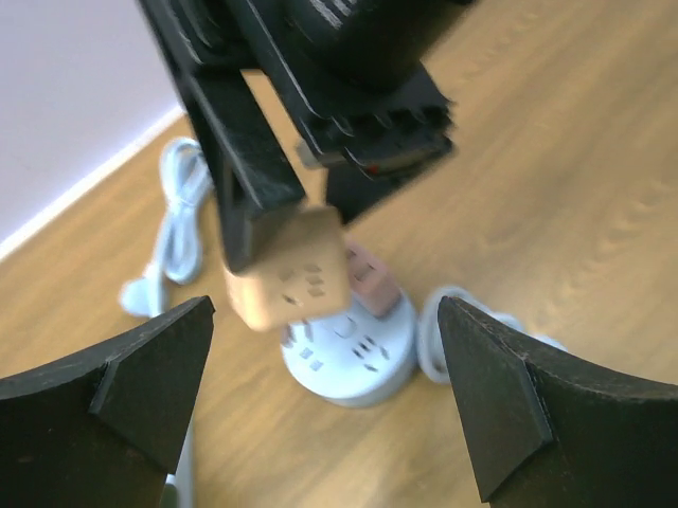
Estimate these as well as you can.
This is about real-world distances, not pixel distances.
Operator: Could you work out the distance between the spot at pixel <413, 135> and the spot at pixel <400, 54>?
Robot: 3.1 cm.
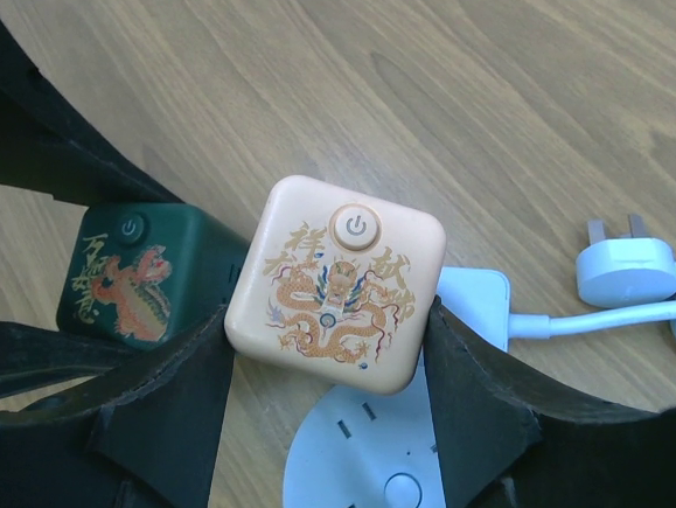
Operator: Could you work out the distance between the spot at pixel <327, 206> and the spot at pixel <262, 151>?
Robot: 15.3 cm.
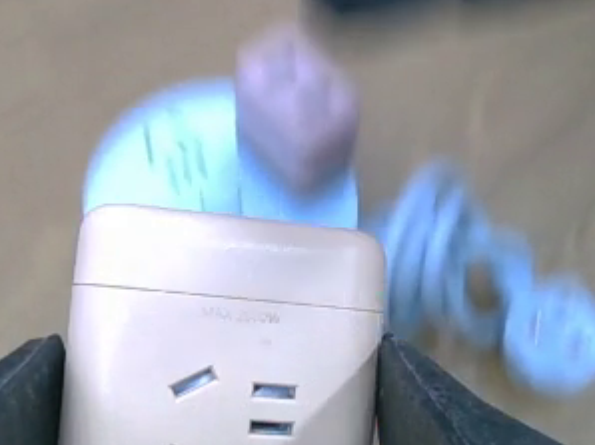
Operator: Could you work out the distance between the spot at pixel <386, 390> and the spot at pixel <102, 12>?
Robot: 29.4 cm.
